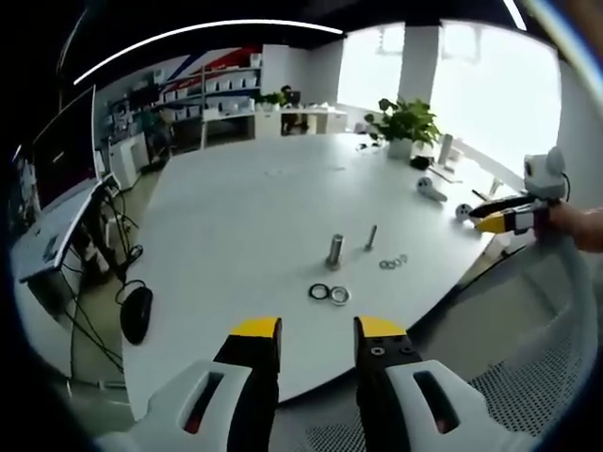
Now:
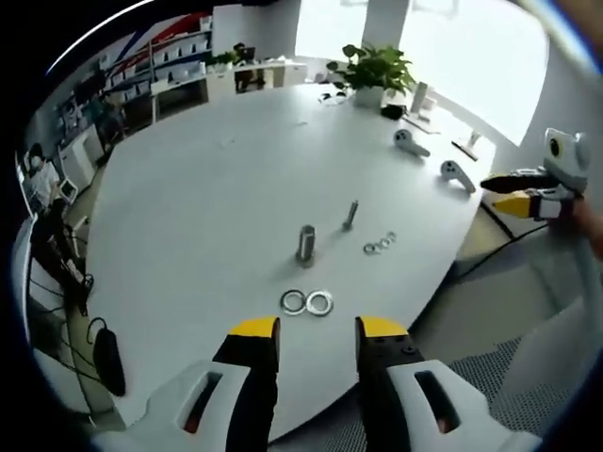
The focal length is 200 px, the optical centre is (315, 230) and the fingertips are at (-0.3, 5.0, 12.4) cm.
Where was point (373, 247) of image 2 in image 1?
[387, 263]
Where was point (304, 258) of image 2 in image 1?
[333, 261]
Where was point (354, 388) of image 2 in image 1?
[355, 370]
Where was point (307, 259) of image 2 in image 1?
[335, 263]
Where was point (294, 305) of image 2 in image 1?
[320, 295]
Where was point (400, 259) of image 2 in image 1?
[409, 276]
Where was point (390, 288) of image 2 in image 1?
[397, 295]
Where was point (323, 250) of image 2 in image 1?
[347, 260]
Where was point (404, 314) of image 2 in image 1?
[407, 316]
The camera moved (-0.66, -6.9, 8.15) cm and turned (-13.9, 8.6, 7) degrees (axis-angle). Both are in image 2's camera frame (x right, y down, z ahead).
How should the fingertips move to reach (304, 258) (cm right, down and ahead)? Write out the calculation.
In image 1: (333, 261)
Lens distortion: small
Corrected for the turn = (333, 261) rotated by (13.9, -8.6, -7) degrees = (303, 212)
Disparity in y = 212 − 258 = -46 px
Pixels from centre = 212 − 230 = -18 px
Depth = (focal length × move down − pixels from centre × move ahead) ÷ disparity = (200 × (-6.9) − (-18) × 8.15) ÷ (-46) = (-1380 − (-146.7)) ÷ (-46) = -1233.3 ÷ (-46) = 26.8 cm
Right of the camera = (x − centre x) × depth ÷ focal length = (304 − 315) × 26.8 ÷ 200 = -1.5 cm
Down from the camera = (y − centre y) × depth ÷ focal length = (258 − 230) × 26.8 ÷ 200 = 3.8 cm
Offset = (right, down, depth) − fingertips = (-1.5, 3.8, 26.8) − (-0.3, 5.0, 12.4) = (-1.2, -1.2, 14.4) cm
Would the fingertips close on that exact spot? no
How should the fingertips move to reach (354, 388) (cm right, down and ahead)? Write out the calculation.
In image 1: (355, 370)
Lens distortion: too large to triangulate
Depth ≈ 18.7 cm
Right of the camera ≈ 4.9 cm
Down from the camera ≈ 19.6 cm
Offset = (right, down, depth) − fingertips = (4.9, 19.6, 18.7) − (-0.3, 5.0, 12.4) = (5.2, 14.6, 6.3) cm
Would the fingertips close on that exact spot? no
